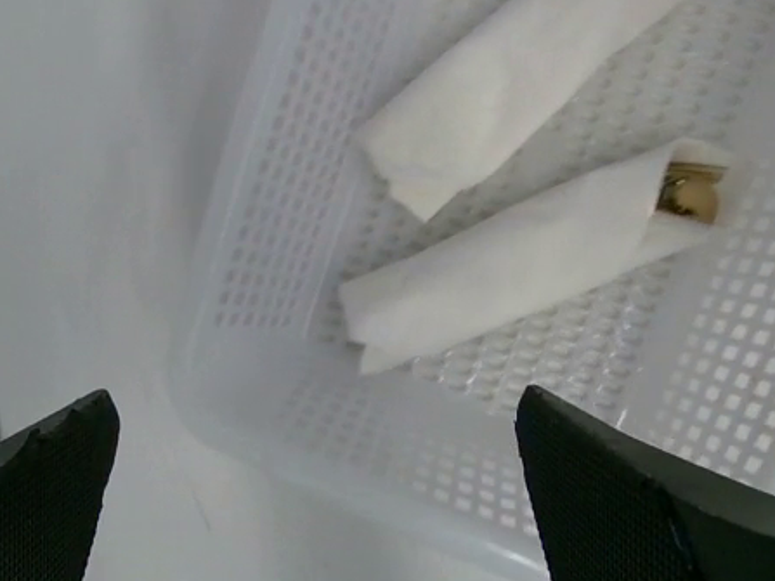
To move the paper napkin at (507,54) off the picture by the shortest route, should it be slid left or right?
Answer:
right
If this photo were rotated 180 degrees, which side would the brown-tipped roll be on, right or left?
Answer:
left
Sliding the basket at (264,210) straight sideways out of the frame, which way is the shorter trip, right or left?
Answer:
left
